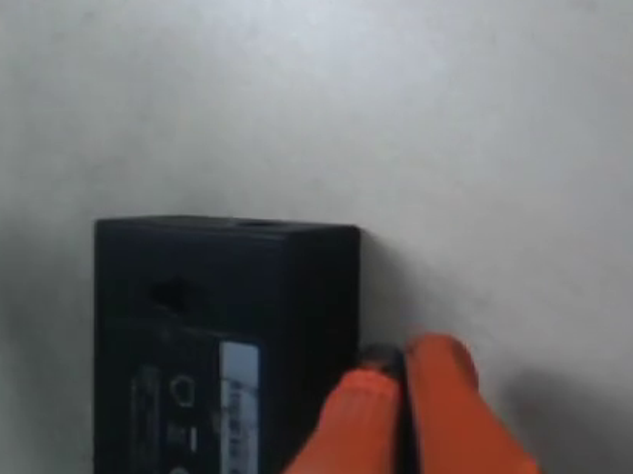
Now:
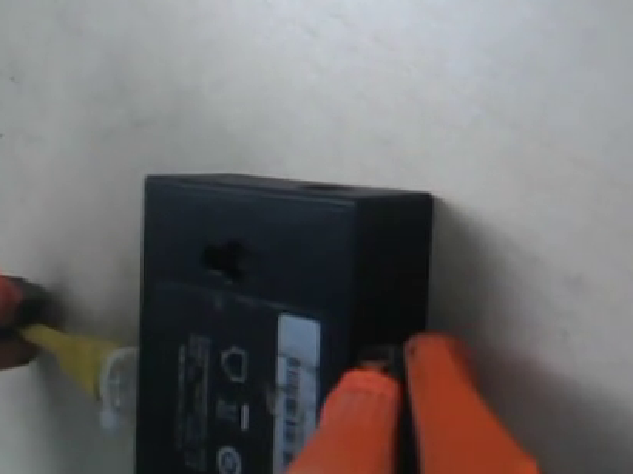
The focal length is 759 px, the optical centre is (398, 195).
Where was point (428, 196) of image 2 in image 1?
[355, 229]
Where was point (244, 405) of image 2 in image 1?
[192, 427]
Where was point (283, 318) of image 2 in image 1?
[225, 346]
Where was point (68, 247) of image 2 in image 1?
[22, 289]
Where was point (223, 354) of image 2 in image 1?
[171, 382]
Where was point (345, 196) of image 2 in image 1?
[274, 232]
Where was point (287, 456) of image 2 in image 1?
[234, 472]
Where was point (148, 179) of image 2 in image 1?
[98, 223]
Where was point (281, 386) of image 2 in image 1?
[225, 408]
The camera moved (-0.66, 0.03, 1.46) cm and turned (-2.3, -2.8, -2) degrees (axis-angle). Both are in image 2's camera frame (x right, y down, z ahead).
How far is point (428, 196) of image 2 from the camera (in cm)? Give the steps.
In image 1: (355, 229)
Lens distortion: small
Without the rotation = (355, 229) rotated by (2.3, 2.8, 2) degrees = (392, 198)
Disparity in x = 392 - 428 = -36 px
Pixels from centre = 392 - 398 = -6 px
Depth = (focal length * move right - pixels from centre * move ahead) / disparity = (759 * (-0.66) - (-6) * 1.46) / (-36) = (-500.94 - (-8.76)) / (-36) = -492.18 / (-36) = 13.7 cm
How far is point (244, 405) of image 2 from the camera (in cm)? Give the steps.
In image 1: (192, 427)
Lens distortion: small
Without the rotation = (192, 427) rotated by (2.3, 2.8, 2) degrees = (226, 385)
Disparity in y = 385 - 405 = -20 px
Pixels from centre = 385 - 195 = 190 px
Depth = (focal length * move down - pixels from centre * move ahead) / disparity = (759 * 0.03 - 190 * 1.46) / (-20) = (22.77 - 277.4) / (-20) = -254.63 / (-20) = 12.7 cm
